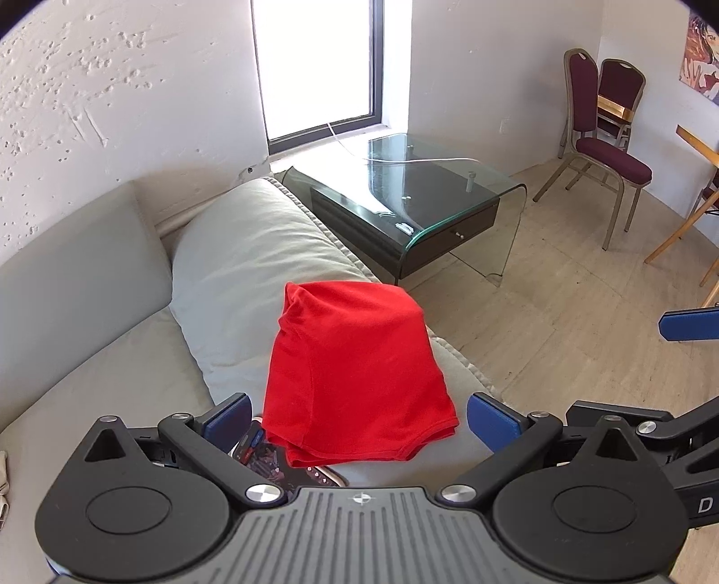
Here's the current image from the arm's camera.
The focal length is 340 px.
**Depth to the soft fabric cushion at x=251, y=269, please.**
0.511 m

**which one closer to camera, the spot at pixel x=403, y=365 or the spot at pixel x=357, y=139?**
the spot at pixel x=403, y=365

**Which has the larger distance to the camera, the spot at pixel x=474, y=165 or the spot at pixel x=494, y=332?**
the spot at pixel x=494, y=332

**If you stretched a string from the soft fabric cushion at x=251, y=269 straight to the spot at pixel x=494, y=332, how long would it be?**
0.747 m

**How long would a straight line from the spot at pixel x=403, y=365 to the spot at pixel x=357, y=139 be?**
0.851 m

**the spot at pixel x=337, y=566 further than 0.07 m from cam
Answer yes or no.**
no

**Let me know the depth of the spot at pixel x=211, y=228.**
0.594 m

**i need the depth for the spot at pixel x=325, y=331**
0.400 m

